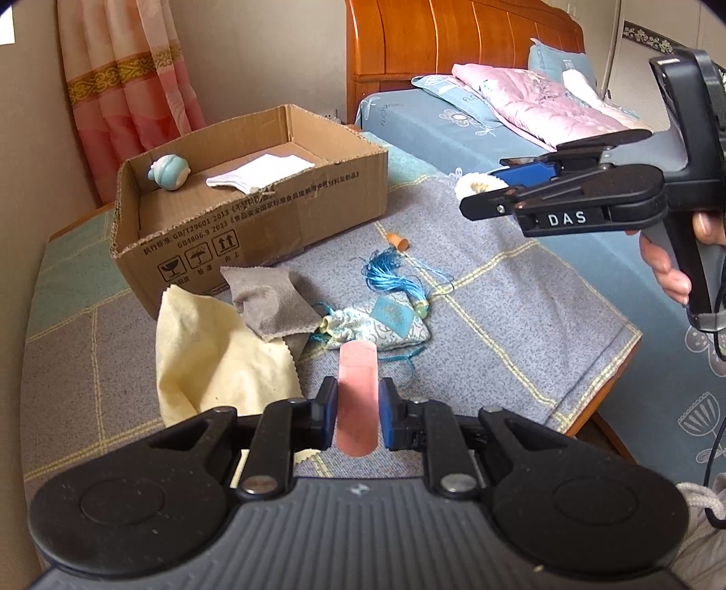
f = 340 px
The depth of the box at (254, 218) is 0.255 m.
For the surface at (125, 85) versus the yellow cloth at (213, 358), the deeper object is the surface at (125, 85).
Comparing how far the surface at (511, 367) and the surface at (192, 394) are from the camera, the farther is the surface at (511, 367).
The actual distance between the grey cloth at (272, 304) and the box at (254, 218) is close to 0.079 m.
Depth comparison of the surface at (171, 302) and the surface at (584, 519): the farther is the surface at (171, 302).
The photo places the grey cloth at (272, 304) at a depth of 0.225 m.
